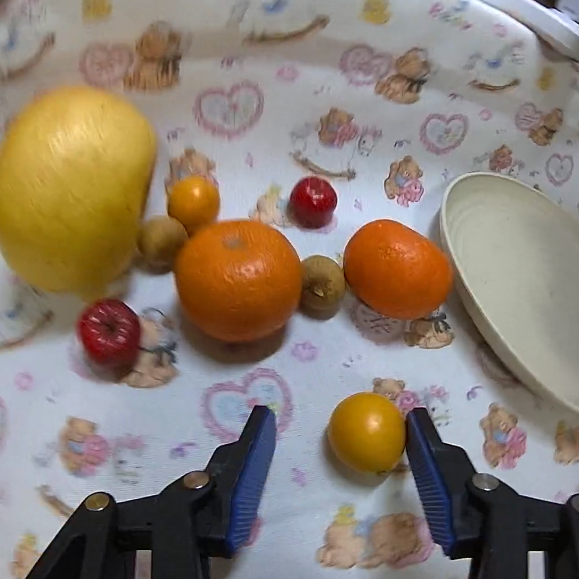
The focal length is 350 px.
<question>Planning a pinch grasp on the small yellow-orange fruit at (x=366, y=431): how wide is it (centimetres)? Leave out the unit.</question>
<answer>2.7</answer>
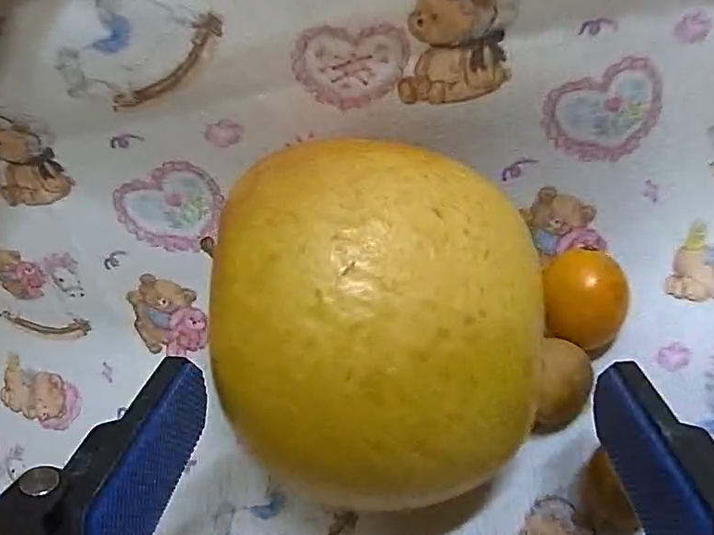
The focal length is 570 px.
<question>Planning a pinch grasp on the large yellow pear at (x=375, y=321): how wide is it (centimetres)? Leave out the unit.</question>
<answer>6.9</answer>
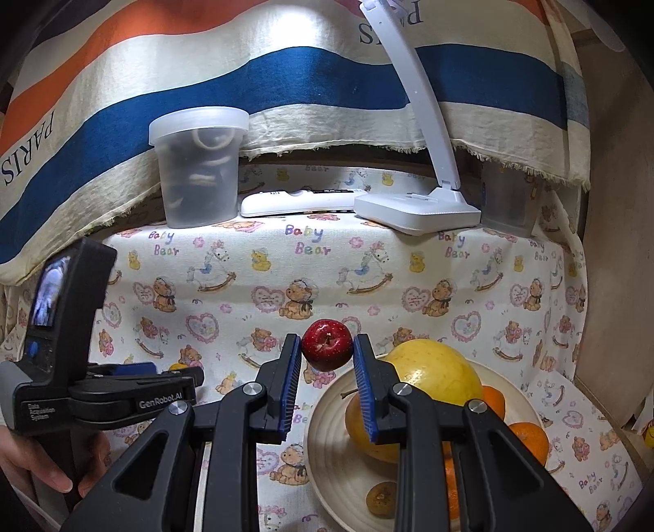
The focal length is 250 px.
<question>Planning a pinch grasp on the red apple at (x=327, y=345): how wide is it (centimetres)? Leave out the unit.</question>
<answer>2.5</answer>
